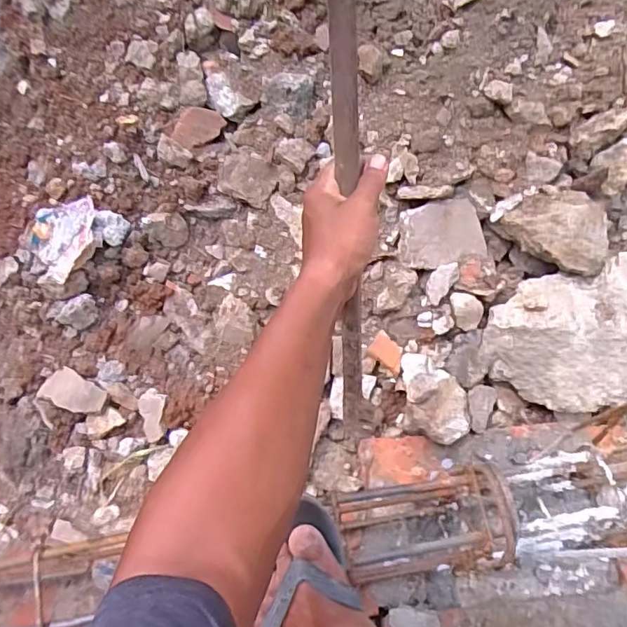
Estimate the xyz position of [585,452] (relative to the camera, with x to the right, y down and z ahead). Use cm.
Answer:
(31.1, 15.9, 61.3)

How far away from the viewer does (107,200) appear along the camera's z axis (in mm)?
804

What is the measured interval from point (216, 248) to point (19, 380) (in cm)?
33.8

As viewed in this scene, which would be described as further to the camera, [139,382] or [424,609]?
[139,382]

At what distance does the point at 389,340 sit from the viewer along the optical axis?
82.5 cm

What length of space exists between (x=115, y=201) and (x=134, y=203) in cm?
2.8

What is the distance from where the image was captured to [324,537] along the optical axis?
1.714 ft

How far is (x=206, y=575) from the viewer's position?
299mm

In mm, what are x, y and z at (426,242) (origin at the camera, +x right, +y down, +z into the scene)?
(174, -110, 821)

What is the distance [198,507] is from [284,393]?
3.66 inches

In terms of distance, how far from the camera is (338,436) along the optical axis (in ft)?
2.62

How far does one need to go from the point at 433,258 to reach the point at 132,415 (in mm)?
505

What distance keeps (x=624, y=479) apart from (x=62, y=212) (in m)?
0.89

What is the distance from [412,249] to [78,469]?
0.58 metres

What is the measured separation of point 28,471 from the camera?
29.73 inches

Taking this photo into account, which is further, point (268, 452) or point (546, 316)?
point (546, 316)

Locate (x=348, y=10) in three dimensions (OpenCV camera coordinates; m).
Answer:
(0.027, -0.230, 0.406)

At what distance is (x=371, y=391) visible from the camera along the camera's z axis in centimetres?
80.3

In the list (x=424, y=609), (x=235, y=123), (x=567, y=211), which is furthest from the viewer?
(x=235, y=123)

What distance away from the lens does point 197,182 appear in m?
0.82

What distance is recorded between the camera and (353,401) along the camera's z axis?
62.1 centimetres

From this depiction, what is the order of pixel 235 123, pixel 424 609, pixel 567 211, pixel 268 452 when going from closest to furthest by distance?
pixel 268 452
pixel 424 609
pixel 567 211
pixel 235 123

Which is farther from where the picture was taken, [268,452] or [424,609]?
[424,609]
